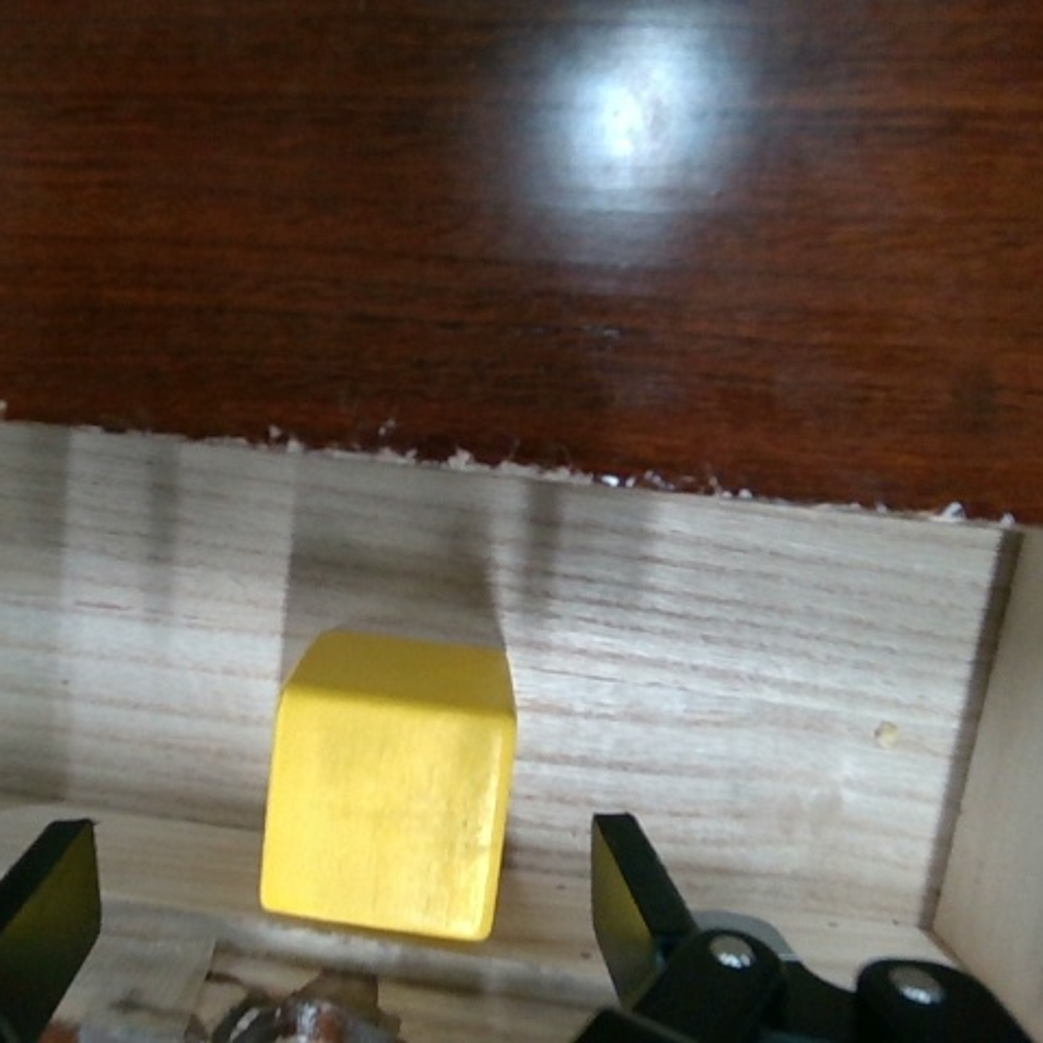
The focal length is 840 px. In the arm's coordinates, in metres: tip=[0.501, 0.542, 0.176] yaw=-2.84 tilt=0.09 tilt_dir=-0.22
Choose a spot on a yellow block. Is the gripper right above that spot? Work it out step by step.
Yellow block: pixel (392, 726)
Going straight down, the gripper lands at: (349, 818)
Error right in the image ≈ 0.009 m
Error up in the image ≈ 0.019 m
Image right, in the arm's axes = (cos(yaw), sin(yaw)) = (cos(-2.84), sin(-2.84)) = (-0.955, -0.297)
Image up, in the arm's axes = (-sin(yaw), cos(yaw)) = (0.297, -0.955)
Move = error right × image right + error up × image up = 0.009 × (-0.955, -0.297) + 0.019 × (0.297, -0.955) = (-0.003, -0.021) m
New position = tip + move = (0.501, 0.542) + (-0.003, -0.021) = (0.498, 0.521) m
Length of the move = √((-0.003)² + (-0.021)²) = 0.021 m
Lined up (within 0.02 m)? 0.021 ≥ 0.02, so no
